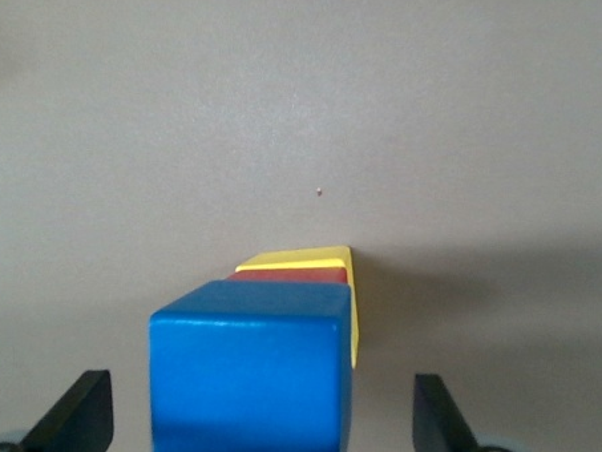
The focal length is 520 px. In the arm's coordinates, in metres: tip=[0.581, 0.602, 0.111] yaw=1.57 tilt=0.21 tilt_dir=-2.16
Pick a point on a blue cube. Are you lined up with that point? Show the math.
Blue cube: at (250, 390)
Spot straight below the gripper: (268, 387)
Error right in the picture ≈ 0.006 m, ignoring height (the point only appears left of the landing spot because of the viewpoint)
Error up in the picture ≈ 0.015 m
Picture right, in the arm's axes = (cos(yaw), sin(yaw)) = (cos(1.57), sin(1.57)) = (0.001, 1.000)
Picture up, in the arm's axes = (-sin(yaw), cos(yaw)) = (-1.000, 0.001)
Move = error right * picture right + error up * picture up = 0.006 * (0.001, 1.000) + 0.015 * (-1.000, 0.001) = (-0.015, 0.006) m
Target = tip + move = (0.581, 0.602) + (-0.015, 0.006) = (0.566, 0.608) m
Length of the move = sqrt((-0.015)^2 + 0.006^2) = 0.016 m
Lined up (within 0.02 m)? 0.016 < 0.02, so yes
